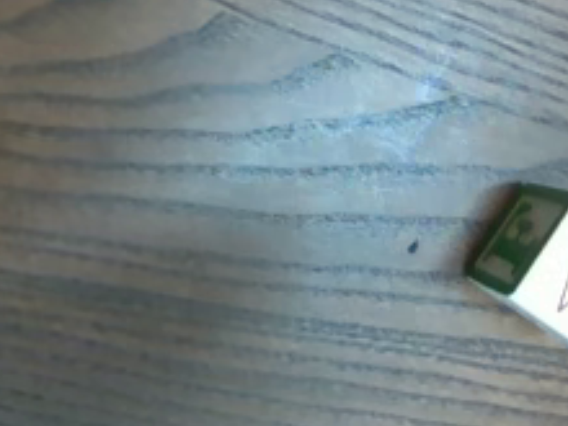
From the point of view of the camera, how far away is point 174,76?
8.32 inches

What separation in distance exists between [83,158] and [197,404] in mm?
70

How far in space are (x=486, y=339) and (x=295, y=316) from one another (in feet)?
0.17

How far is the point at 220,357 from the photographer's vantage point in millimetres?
221

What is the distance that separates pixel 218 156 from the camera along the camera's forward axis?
0.706ft

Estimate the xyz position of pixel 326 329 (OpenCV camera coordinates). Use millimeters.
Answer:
(11, 31, 225)

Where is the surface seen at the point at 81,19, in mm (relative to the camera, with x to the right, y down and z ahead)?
(-51, -49, 206)

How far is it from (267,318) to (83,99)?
74mm

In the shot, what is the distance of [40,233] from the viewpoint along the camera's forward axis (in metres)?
0.21

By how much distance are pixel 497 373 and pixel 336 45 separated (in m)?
0.10

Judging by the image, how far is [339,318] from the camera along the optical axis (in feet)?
0.74

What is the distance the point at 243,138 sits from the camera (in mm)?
216

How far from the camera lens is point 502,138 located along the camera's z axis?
0.23 m

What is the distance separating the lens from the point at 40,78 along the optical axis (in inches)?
8.08

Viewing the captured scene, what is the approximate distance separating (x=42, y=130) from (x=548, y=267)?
127 millimetres

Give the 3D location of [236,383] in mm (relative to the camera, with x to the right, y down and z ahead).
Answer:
(-13, 45, 222)

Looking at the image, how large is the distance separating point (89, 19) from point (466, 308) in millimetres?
125

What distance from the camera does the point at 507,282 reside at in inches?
8.11
